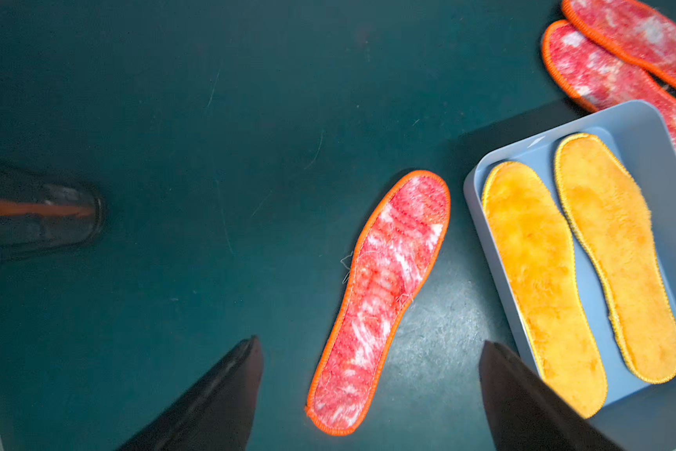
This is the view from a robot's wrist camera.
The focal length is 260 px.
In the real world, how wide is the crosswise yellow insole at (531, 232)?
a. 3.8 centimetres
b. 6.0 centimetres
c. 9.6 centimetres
b
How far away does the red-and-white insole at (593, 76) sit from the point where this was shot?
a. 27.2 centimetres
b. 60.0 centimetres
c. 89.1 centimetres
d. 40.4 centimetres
a
